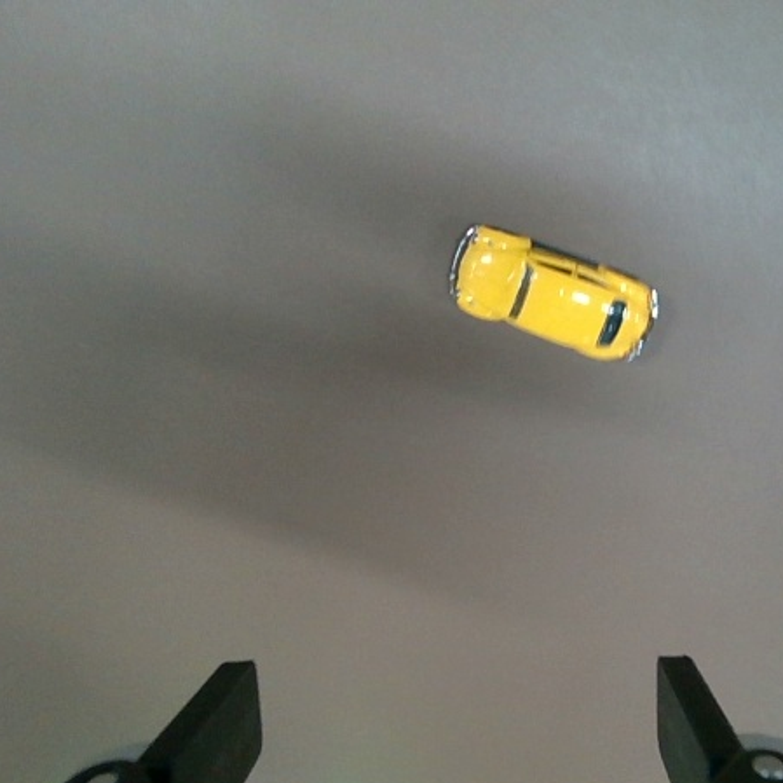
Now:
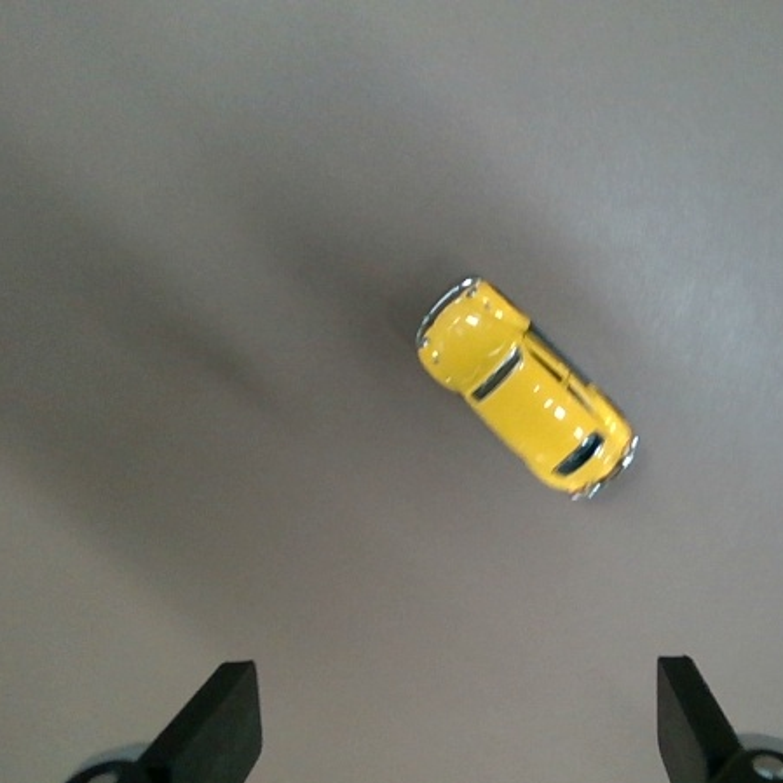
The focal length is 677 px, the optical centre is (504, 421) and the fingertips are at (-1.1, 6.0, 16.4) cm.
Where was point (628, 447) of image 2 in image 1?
[651, 300]
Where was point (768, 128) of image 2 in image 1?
out of view
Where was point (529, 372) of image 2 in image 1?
[543, 278]
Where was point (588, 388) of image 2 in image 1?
[597, 268]
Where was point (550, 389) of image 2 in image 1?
[568, 285]
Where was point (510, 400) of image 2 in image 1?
[539, 307]
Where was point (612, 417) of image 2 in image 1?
[626, 283]
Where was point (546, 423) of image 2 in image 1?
[577, 311]
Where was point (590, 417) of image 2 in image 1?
[607, 291]
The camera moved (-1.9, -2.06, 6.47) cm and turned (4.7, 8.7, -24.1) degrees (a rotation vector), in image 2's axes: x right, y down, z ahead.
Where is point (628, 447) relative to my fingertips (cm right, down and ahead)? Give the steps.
Match in image 1: (651, 300)
Lens distortion: small
Corrected for the turn = (651, 300) rotated by (-4.7, -8.7, 24.1) degrees = (572, 404)
Disparity in x = 572 - 628 = -56 px
Pixels from centre = 572 - 504 = 68 px
Depth = (focal length * move right - pixels from centre * move ahead) / disparity = (677 * (-1.9) - 68 * 6.47) / (-56) = (-1286.3 - 439.96) / (-56) = -1726.26 / (-56) = 30.8 cm
Right of the camera = (x - centre x) * depth / focal length = (628 - 504) * 30.8 / 677 = 5.6 cm
Down from the camera = (y - centre y) * depth / focal length = (447 - 421) * 30.8 / 677 = 1.2 cm
Offset = (right, down, depth) - fingertips = (5.6, 1.2, 30.8) - (-1.1, 6.0, 16.4) = (6.7, -4.8, 14.4) cm
Between the fingers? no
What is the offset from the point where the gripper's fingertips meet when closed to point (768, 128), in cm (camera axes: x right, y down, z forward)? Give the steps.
Match in image 1: out of view, so can't triangulate
Depth: about 27.9 cm
Right of the camera: about 11.0 cm
Down from the camera: about -12.2 cm
Offset = (right, down, depth) - fingertips = (11.0, -12.2, 27.9) - (-1.1, 6.0, 16.4) = (12.1, -18.2, 11.5) cm
Between the fingers? no
